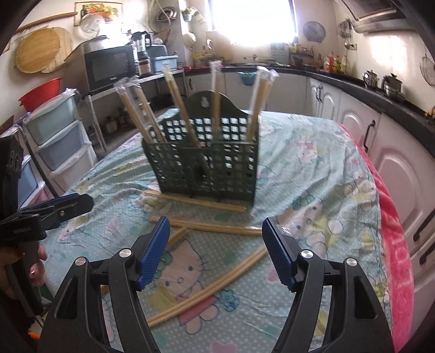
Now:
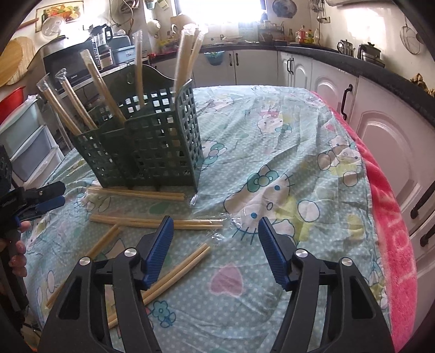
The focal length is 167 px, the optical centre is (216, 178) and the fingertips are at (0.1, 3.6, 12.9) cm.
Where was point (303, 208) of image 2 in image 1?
[331, 225]
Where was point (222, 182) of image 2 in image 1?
[273, 200]
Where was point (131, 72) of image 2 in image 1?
[206, 97]
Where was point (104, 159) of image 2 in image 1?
[169, 168]
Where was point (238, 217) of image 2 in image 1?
[287, 228]
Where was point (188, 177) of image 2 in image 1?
[249, 194]
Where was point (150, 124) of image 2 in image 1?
[232, 148]
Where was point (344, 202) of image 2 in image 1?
[360, 222]
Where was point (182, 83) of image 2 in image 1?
[255, 118]
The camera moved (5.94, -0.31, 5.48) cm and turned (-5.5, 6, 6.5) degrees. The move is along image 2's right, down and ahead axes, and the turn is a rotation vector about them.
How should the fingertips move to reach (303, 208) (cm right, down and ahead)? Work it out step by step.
Same point in image 1: (331, 225)
Lens distortion: too large to triangulate
Depth ≈ 16.7 cm
Right of the camera ≈ 9.8 cm
Down from the camera ≈ 3.4 cm
Offset = (right, down, depth) − fingertips = (9.8, 3.4, 16.7) − (0.1, 3.6, 12.9) = (9.7, -0.2, 3.8) cm
Between the fingers? no
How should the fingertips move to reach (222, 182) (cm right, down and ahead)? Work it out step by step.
Same point in image 1: (273, 200)
Lens distortion: too large to triangulate
Depth ≈ 21.5 cm
Right of the camera = (x − centre x) × depth ÷ focal length = (222 − 216) × 21.5 ÷ 167 = 0.8 cm
Down from the camera = (y − centre y) × depth ÷ focal length = (182 − 178) × 21.5 ÷ 167 = 0.5 cm
Offset = (right, down, depth) − fingertips = (0.8, 0.5, 21.5) − (0.1, 3.6, 12.9) = (0.7, -3.1, 8.6) cm
Between the fingers? no
